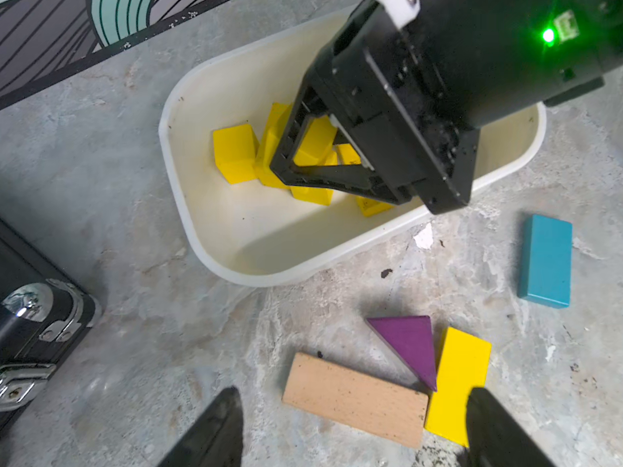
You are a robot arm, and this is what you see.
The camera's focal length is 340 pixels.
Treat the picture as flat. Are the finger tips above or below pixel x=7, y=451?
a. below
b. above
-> b
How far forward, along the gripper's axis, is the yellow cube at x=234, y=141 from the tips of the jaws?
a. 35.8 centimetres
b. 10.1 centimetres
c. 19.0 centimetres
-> c
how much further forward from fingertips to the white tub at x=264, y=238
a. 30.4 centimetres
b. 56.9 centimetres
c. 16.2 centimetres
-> c
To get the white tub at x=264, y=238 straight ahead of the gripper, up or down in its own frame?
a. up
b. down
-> b
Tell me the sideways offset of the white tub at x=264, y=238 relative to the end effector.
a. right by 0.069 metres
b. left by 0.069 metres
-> b
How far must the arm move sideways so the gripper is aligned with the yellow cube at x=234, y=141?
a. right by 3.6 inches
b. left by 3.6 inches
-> b
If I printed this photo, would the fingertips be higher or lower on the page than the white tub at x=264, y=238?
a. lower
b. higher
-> a
